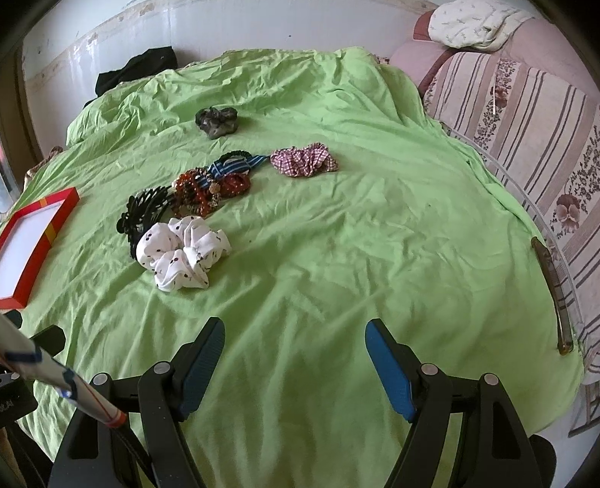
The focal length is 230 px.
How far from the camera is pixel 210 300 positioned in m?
0.175

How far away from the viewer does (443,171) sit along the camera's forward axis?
33.5 centimetres

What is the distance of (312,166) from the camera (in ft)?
1.007

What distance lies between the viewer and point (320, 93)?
486 mm

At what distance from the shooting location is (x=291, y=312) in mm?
170

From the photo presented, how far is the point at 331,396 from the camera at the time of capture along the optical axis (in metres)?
0.126

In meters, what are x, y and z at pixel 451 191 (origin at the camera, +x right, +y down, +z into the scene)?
(0.232, -0.084, 0.298)

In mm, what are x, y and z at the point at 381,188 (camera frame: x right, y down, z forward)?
(110, -75, 295)

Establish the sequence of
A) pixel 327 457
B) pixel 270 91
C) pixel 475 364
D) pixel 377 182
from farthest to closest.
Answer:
pixel 270 91, pixel 377 182, pixel 475 364, pixel 327 457

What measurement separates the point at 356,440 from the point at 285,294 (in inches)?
4.90

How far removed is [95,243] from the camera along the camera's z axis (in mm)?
220

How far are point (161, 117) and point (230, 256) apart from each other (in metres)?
0.531

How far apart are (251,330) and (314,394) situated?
0.064 m

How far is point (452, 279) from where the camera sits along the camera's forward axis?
0.634 ft

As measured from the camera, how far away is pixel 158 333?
5.80 inches

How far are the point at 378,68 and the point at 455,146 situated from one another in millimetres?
268

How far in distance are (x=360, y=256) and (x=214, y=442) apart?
197 mm

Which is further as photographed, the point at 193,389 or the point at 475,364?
the point at 475,364

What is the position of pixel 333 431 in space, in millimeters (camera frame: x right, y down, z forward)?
(22, 116, 110)

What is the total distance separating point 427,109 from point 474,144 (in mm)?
194

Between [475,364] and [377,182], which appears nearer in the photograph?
[475,364]

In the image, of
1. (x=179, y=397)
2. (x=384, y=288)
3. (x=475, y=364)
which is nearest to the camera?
(x=179, y=397)

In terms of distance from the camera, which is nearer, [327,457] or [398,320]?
[327,457]
